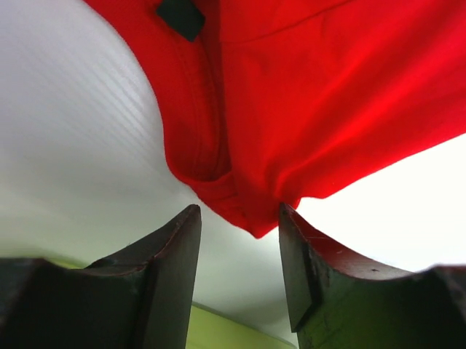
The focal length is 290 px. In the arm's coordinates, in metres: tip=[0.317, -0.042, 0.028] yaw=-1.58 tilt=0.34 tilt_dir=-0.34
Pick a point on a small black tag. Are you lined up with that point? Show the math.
Small black tag: pixel (182, 16)
Where the gripper would land: (237, 204)
Gap right in the picture ≈ -0.019 m
Gap up in the picture ≈ 0.090 m
Picture right, in the arm's axes = (cos(yaw), sin(yaw)) = (cos(-1.58), sin(-1.58)) = (-0.009, -1.000)
Picture up, in the arm's axes = (-sin(yaw), cos(yaw)) = (1.000, -0.009)
Move = gap right × picture right + gap up × picture up = -0.019 × (-0.009, -1.000) + 0.090 × (1.000, -0.009) = (0.090, 0.018) m
Goal = tip + move = (0.317, -0.042) + (0.090, 0.018) = (0.407, -0.024) m
Length of the move = √(0.090² + 0.018²) = 0.092 m
Lined up (within 0.02 m)? 0.092 ≥ 0.02, so no
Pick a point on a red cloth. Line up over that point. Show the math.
Red cloth: pixel (296, 97)
Where the gripper would land: (237, 204)
Gap right in the picture ≈ 0.028 m
Gap up in the picture ≈ 0.056 m
Picture right, in the arm's axes = (cos(yaw), sin(yaw)) = (cos(-1.58), sin(-1.58)) = (-0.009, -1.000)
Picture up, in the arm's axes = (-sin(yaw), cos(yaw)) = (1.000, -0.009)
Move = gap right × picture right + gap up × picture up = 0.028 × (-0.009, -1.000) + 0.056 × (1.000, -0.009) = (0.056, -0.029) m
Goal = tip + move = (0.317, -0.042) + (0.056, -0.029) = (0.373, -0.071) m
Length of the move = √(0.056² + (-0.029)²) = 0.063 m
Lined up to begin with (within 0.02 m)? 0.063 ≥ 0.02, so no
